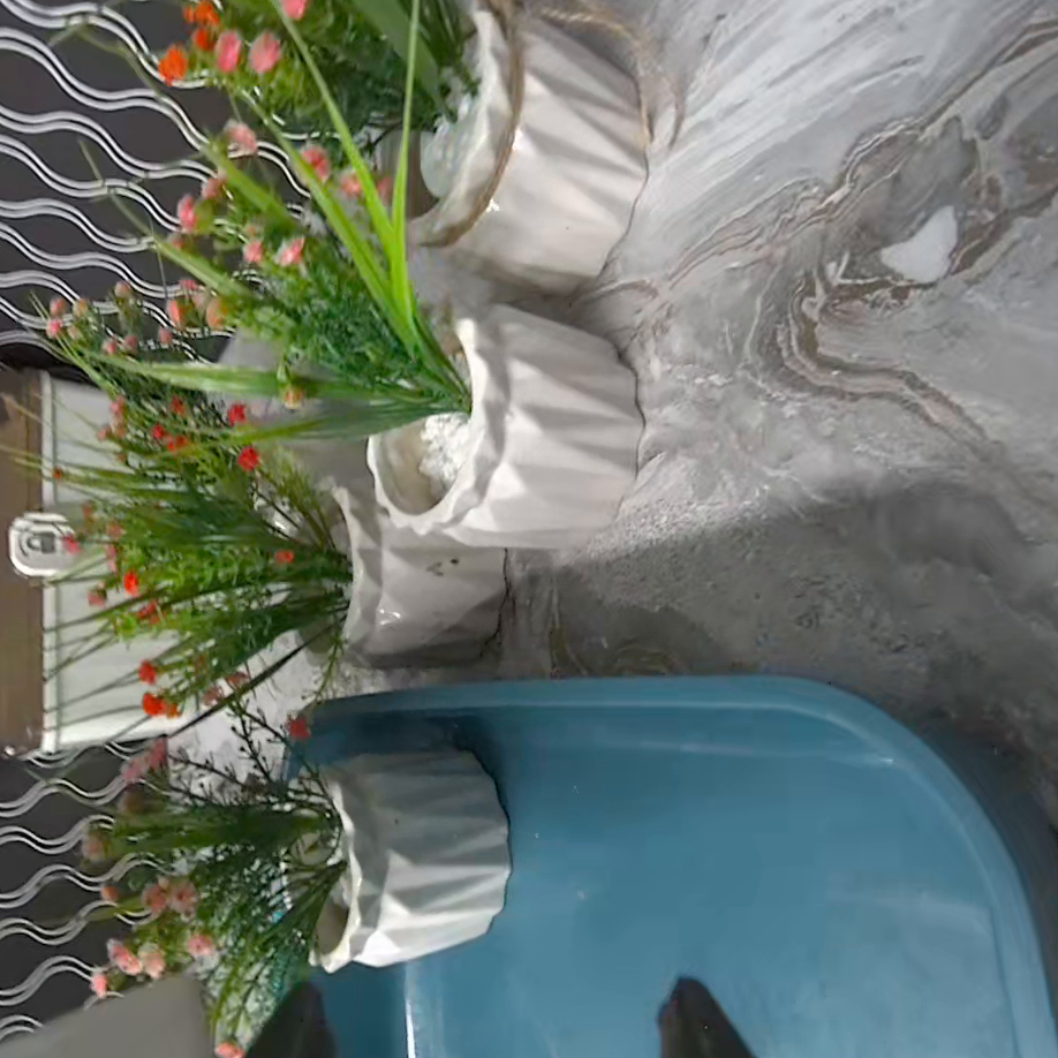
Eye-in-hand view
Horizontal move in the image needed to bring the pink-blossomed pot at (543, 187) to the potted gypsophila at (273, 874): left.
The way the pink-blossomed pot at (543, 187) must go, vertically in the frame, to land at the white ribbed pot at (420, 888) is down.
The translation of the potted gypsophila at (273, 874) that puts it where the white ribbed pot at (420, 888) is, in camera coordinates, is 7 cm to the right, 0 cm down and 0 cm back.
